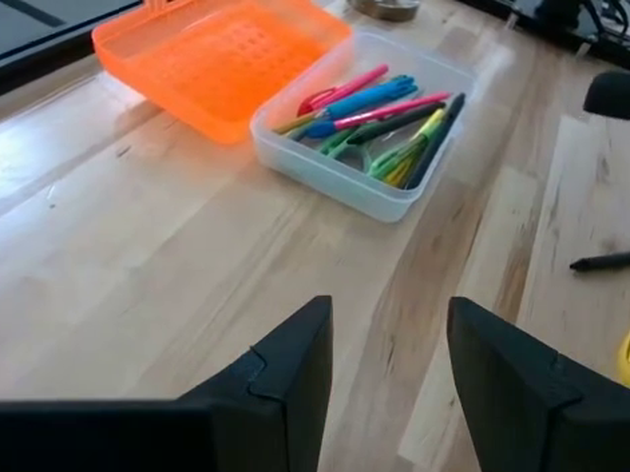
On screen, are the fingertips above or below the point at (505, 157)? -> The fingertips appear below the point at (505, 157) in the image.
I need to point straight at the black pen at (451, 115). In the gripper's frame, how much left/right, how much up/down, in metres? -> You'd move 0.071m right and 0.032m up.
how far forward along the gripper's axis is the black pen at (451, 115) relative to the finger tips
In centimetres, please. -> Roughly 29.8cm ahead of the tips.
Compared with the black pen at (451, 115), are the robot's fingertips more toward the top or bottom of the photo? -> The robot's fingertips are closer to the bottom edge than the black pen at (451, 115).
